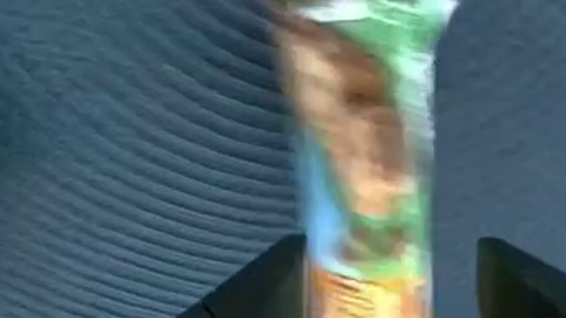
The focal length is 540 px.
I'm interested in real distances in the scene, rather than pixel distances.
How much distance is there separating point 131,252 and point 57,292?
1.17 inches

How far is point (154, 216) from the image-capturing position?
0.541 feet

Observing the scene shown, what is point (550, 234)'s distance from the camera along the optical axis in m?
0.173

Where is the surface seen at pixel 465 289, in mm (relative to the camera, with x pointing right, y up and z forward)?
(65, -46, 184)

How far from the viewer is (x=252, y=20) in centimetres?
13.5

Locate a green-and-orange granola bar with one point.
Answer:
(371, 151)

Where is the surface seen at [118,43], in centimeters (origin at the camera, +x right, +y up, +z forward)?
(-4.0, 2.8, 13.8)

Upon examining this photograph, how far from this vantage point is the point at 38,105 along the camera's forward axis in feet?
0.478

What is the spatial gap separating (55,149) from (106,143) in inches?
0.54

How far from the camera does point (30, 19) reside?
134 millimetres

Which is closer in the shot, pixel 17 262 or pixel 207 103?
pixel 207 103

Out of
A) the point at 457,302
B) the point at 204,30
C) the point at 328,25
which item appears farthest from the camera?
the point at 457,302

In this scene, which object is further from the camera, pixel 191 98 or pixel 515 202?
pixel 515 202

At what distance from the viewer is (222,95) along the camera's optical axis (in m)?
0.145

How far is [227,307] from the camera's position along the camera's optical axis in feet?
0.238

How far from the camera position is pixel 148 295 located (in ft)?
0.594

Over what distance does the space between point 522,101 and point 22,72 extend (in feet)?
0.436
